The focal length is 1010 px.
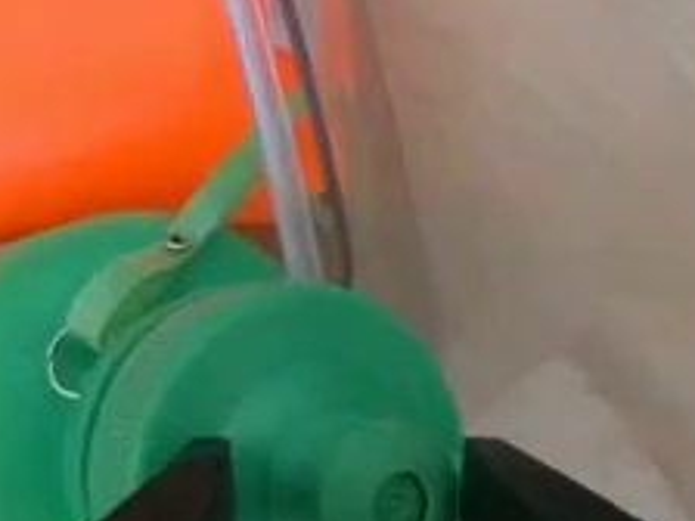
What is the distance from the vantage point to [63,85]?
0.203 metres

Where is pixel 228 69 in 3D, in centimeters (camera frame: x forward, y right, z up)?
(19.5, -2.4, 3.7)

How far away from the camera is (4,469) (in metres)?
0.133

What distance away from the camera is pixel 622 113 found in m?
0.235

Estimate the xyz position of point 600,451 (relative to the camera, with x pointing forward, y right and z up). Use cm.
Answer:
(24.4, 6.0, -4.6)

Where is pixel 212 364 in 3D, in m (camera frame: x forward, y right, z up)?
(0.107, -0.015, -0.011)

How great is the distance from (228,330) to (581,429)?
0.157 metres

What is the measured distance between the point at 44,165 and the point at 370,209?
0.084 metres

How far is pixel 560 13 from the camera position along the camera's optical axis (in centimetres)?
23.6

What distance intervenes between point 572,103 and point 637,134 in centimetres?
1.6

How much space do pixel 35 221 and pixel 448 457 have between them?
0.143m

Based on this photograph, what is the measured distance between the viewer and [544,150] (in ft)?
0.789

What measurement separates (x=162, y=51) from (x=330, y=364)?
106mm

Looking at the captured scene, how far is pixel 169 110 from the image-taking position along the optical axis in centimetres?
20.0

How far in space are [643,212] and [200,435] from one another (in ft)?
0.516

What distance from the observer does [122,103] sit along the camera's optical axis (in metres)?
0.201

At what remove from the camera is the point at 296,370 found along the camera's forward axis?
0.360ft

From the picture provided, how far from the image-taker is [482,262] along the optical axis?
24.8 centimetres
